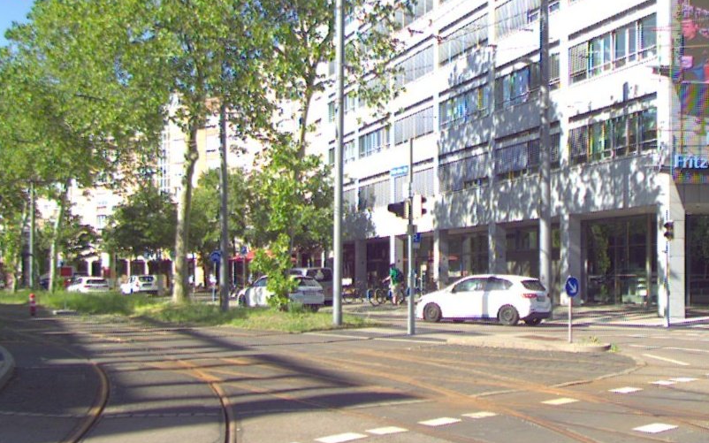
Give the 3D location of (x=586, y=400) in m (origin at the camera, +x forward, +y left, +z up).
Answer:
(10.24, -2.75, -2.04)

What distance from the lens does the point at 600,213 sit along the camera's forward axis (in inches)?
1464

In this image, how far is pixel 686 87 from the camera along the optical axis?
29258 mm

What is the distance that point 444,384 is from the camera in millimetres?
11858

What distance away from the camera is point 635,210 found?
35.5 m

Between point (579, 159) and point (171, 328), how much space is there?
19151 millimetres

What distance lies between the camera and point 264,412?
9.37 meters

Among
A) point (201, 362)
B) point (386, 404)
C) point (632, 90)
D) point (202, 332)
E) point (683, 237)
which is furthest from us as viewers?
point (632, 90)

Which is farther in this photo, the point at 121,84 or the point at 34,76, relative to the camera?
the point at 34,76

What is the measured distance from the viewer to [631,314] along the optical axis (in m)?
30.4

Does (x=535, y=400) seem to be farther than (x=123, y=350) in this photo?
No

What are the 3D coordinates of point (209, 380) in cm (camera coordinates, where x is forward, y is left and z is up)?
(1235, 205, -217)

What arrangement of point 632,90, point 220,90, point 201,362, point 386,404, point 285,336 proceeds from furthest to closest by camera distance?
1. point 220,90
2. point 632,90
3. point 285,336
4. point 201,362
5. point 386,404

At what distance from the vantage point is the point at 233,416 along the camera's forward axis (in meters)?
9.30

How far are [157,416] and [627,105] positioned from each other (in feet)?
88.4

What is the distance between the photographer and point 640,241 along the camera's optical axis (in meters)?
35.5

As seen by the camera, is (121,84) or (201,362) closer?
(201,362)

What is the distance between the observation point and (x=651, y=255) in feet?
114

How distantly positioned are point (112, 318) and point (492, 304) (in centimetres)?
1235

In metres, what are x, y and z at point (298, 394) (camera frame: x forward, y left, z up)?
(10.88, 0.70, -2.09)

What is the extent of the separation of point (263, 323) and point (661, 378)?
47.3ft

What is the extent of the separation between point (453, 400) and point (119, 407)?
3.89m

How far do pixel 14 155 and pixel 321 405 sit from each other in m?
42.1
